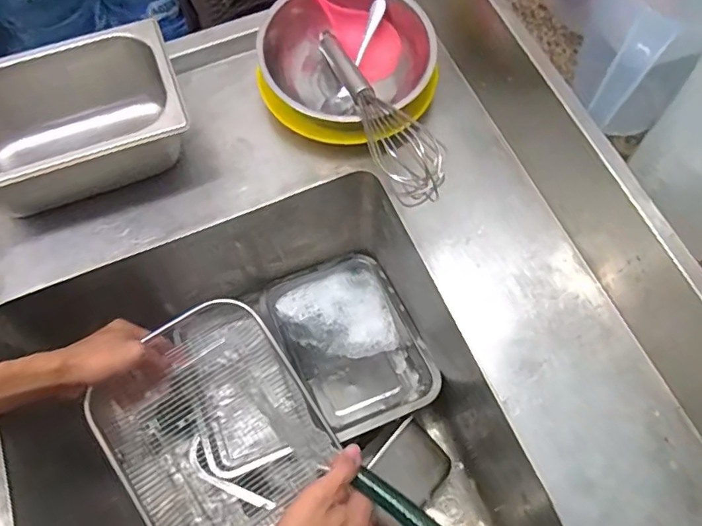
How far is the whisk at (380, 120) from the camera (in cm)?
57.8
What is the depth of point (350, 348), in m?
0.71
